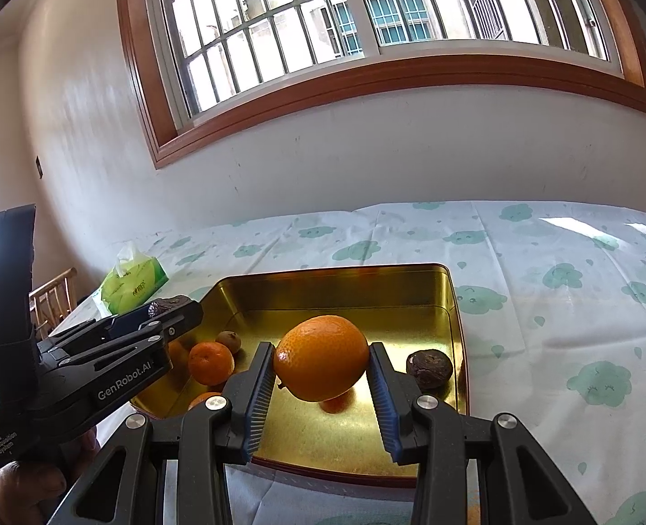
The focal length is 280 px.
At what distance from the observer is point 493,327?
203mm

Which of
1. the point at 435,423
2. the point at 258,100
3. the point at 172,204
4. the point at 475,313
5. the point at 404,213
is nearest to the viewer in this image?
the point at 435,423

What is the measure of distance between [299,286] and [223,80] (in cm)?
92.8

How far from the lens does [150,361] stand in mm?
109

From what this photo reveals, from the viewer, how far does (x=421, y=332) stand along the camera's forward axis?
0.733ft

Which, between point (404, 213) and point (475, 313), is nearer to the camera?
point (475, 313)

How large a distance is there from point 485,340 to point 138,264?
50.3cm

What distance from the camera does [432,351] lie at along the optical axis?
0.178 meters

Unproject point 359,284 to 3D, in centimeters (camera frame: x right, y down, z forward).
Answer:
(3.3, 2.0, 25.4)

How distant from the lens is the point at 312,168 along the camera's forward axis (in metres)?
0.643

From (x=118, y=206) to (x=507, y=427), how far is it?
1447 mm

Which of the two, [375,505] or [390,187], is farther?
[390,187]

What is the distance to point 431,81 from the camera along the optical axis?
0.436 meters

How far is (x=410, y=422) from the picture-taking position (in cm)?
6.6

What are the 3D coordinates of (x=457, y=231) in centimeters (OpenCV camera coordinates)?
(19.2, -4.7, 36.4)

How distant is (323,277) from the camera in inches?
10.30

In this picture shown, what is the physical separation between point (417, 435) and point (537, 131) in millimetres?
622

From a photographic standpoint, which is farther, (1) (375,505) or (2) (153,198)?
(2) (153,198)

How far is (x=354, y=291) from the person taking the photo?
10.21 inches

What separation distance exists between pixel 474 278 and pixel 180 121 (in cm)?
102.8

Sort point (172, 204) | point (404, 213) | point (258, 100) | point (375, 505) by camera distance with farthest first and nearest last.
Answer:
point (172, 204), point (258, 100), point (404, 213), point (375, 505)

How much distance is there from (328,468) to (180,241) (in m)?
0.665

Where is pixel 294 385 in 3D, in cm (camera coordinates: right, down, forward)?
(-1.1, 4.7, 9.9)
